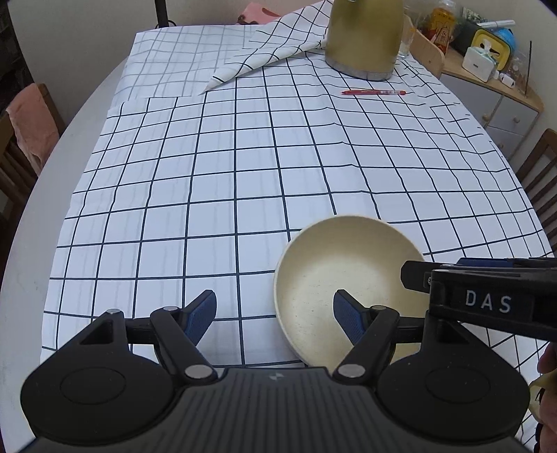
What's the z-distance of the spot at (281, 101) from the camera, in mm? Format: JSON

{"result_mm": 349}

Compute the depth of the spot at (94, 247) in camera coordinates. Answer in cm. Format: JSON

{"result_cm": 22.6}

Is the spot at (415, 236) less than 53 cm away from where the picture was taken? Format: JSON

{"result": true}

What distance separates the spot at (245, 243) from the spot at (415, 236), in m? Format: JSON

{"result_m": 0.171}

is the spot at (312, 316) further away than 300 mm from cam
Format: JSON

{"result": false}

